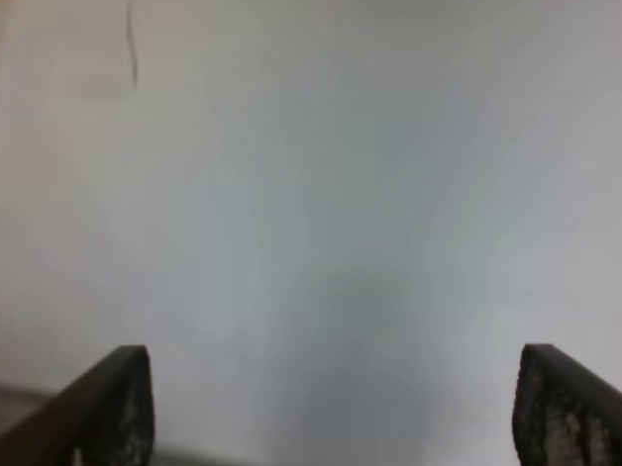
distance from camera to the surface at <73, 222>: 31.9 cm
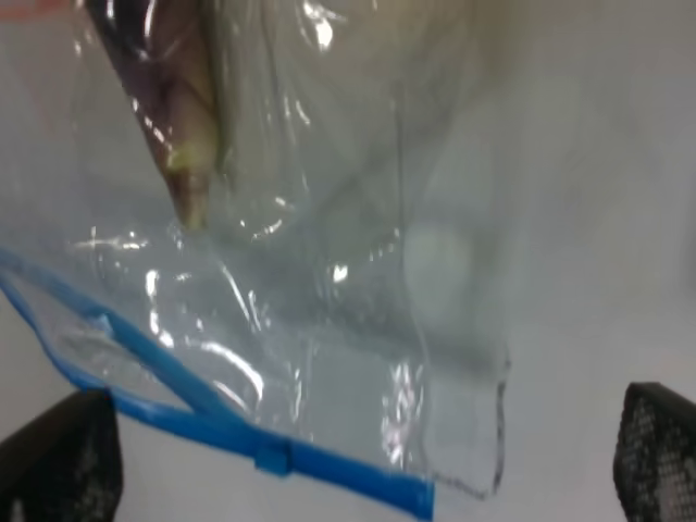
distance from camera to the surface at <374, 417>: 21.4 cm
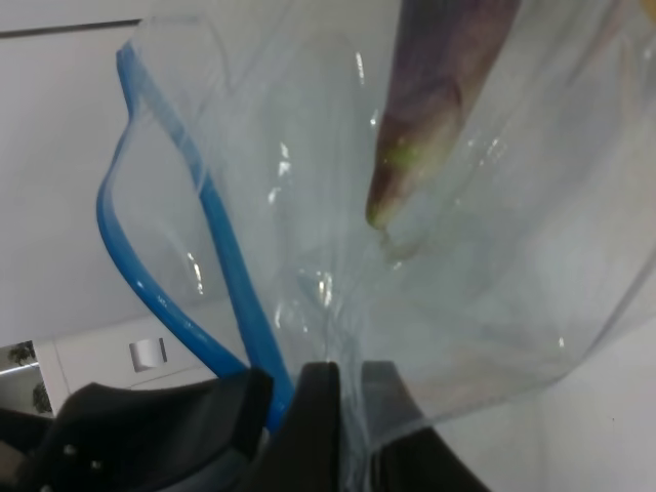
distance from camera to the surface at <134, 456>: 10.2 cm
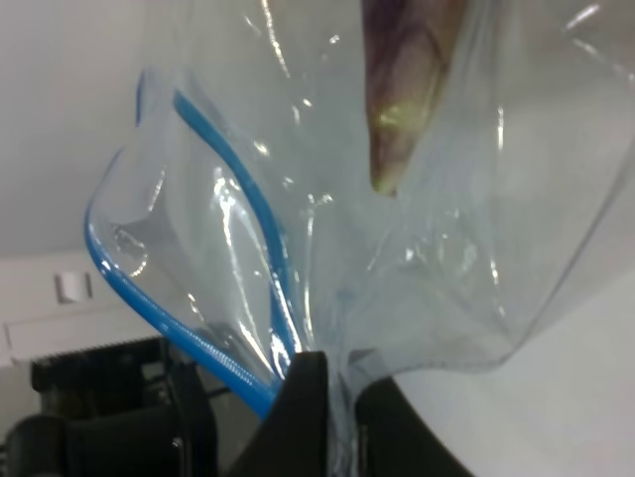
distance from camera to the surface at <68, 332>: 127.5 cm
